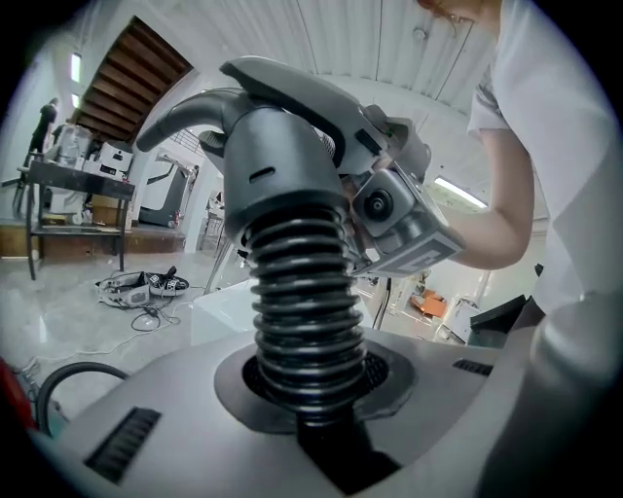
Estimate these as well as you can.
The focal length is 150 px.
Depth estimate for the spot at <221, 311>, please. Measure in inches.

16.9

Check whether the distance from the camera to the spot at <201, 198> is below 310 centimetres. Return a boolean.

True

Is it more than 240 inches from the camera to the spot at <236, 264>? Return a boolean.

False

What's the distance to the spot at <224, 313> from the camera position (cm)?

42.7

